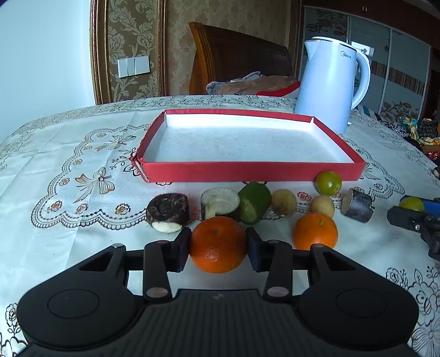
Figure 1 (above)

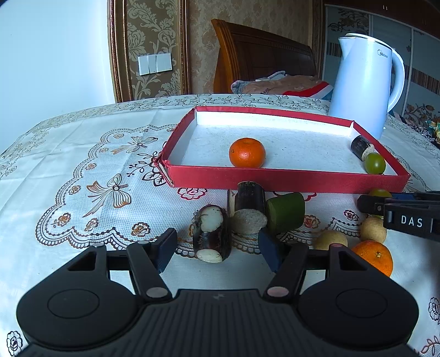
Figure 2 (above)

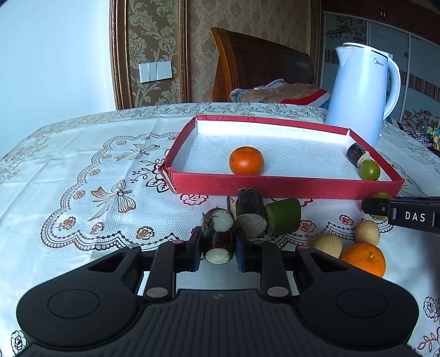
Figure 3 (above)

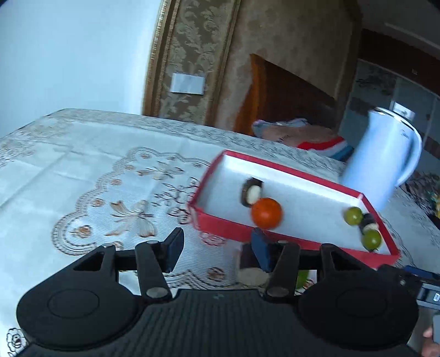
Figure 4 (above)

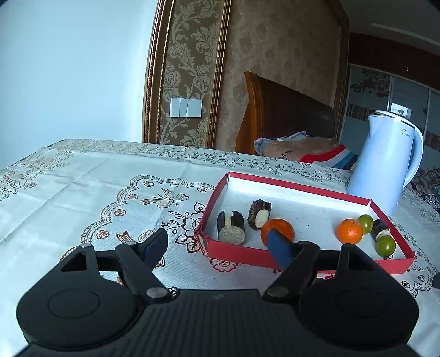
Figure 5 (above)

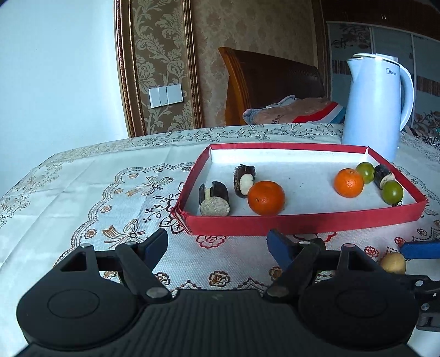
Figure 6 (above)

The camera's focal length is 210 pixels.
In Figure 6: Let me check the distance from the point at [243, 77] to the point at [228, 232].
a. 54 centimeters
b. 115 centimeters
b.
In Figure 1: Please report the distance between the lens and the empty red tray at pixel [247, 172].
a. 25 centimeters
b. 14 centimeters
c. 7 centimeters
a.
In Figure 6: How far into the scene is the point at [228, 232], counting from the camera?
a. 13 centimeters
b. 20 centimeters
b.
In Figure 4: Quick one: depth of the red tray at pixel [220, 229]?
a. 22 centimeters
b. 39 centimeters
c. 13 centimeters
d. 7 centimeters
a.
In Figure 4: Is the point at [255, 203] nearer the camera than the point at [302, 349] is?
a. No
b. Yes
a.
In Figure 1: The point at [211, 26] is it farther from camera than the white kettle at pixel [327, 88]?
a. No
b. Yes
b.
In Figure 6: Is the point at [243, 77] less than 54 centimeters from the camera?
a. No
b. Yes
a.
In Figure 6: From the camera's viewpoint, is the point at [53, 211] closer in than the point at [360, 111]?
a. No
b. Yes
b.
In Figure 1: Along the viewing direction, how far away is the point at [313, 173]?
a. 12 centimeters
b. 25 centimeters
b.
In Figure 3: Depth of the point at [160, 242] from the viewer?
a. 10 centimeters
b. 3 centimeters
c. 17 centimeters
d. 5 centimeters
c.
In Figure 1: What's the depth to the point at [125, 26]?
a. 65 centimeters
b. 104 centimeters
a.
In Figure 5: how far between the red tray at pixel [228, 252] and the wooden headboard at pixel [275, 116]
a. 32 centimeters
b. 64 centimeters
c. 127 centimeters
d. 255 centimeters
c.
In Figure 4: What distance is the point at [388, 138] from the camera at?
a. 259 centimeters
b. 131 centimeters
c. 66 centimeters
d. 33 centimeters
d.
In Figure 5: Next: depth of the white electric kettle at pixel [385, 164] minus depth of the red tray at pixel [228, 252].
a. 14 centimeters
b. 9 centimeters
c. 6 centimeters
a.
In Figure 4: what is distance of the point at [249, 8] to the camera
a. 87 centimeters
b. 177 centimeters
a.
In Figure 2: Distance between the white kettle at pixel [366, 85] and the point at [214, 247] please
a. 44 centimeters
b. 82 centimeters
a.
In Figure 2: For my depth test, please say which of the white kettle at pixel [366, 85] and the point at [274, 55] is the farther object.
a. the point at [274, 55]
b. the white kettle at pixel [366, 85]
a.
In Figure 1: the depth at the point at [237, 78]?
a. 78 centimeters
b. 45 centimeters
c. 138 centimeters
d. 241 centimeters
c.
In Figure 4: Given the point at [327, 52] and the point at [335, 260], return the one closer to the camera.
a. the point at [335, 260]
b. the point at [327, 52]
a.
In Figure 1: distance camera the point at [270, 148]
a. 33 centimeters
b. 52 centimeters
a.
